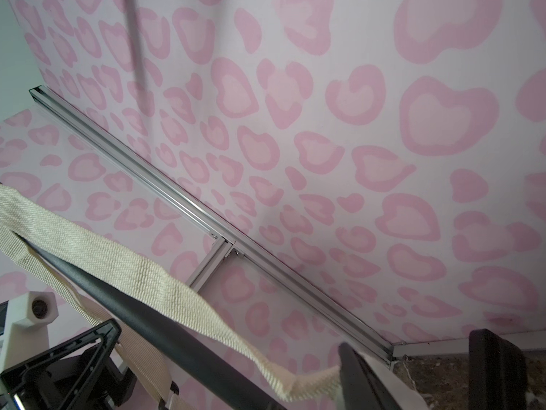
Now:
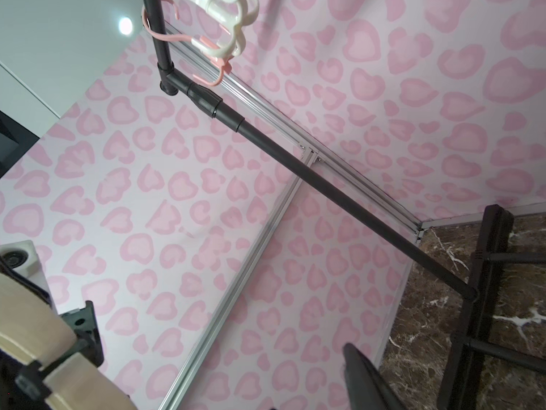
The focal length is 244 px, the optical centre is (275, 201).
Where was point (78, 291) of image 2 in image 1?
out of view
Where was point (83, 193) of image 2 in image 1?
out of view
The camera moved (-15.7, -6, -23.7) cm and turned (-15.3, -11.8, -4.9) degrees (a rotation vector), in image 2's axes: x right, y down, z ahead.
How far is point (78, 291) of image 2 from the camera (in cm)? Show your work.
In image 1: out of view, so can't triangulate
Depth by eye ≈ 54.8 cm
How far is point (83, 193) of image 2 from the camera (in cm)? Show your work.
In image 1: out of view, so can't triangulate
Depth by eye ≈ 58.4 cm
